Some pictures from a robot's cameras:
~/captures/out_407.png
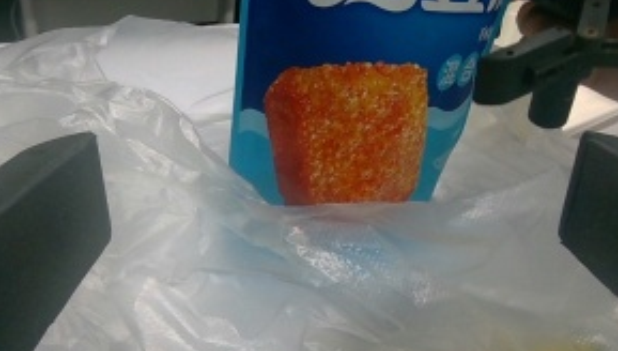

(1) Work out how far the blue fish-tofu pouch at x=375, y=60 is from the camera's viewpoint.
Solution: It's roughly 18.2 centimeters from the lens.
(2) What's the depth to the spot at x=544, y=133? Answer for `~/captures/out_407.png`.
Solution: About 32.5 centimeters from the camera.
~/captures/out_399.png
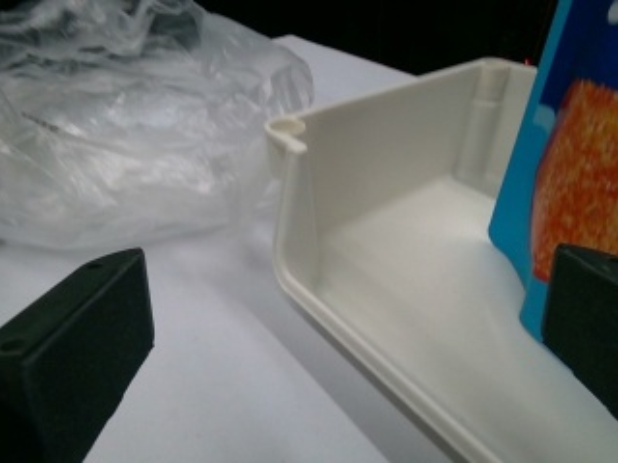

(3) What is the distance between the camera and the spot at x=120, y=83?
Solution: It's about 41.2 centimeters away.
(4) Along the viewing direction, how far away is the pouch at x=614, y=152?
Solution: Its depth is about 15.1 centimeters.
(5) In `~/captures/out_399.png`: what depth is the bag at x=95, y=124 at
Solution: I'd say 37.2 centimeters.
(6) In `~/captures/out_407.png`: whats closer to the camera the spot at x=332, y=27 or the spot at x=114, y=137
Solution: Looks like the spot at x=114, y=137.
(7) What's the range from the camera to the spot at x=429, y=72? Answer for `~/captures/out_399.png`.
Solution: I'd estimate 163.9 centimeters.
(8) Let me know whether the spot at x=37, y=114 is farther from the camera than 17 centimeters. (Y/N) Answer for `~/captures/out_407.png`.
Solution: N
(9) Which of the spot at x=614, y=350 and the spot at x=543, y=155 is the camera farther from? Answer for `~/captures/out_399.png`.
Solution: The spot at x=543, y=155, I'd say.
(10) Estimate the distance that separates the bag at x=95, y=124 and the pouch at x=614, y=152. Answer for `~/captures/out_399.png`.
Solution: Around 37.9 centimeters.
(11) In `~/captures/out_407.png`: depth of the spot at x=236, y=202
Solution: It's roughly 11.9 centimeters from the lens.
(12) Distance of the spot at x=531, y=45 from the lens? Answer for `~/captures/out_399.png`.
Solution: Estimated at 180.6 centimeters.
